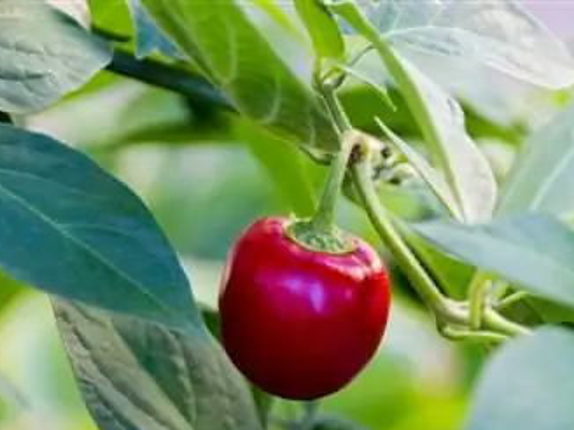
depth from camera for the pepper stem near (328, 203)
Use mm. 317 millimeters or so.
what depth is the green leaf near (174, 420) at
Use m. Depth: 0.340 meters.
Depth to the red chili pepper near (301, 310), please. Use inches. Its depth is about 12.6 inches.
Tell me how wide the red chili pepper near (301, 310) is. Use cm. Roughly 2.6 centimeters.
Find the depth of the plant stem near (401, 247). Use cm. Roughly 30.7 centimeters.
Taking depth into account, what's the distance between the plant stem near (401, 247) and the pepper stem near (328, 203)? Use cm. roughly 1.6 centimeters
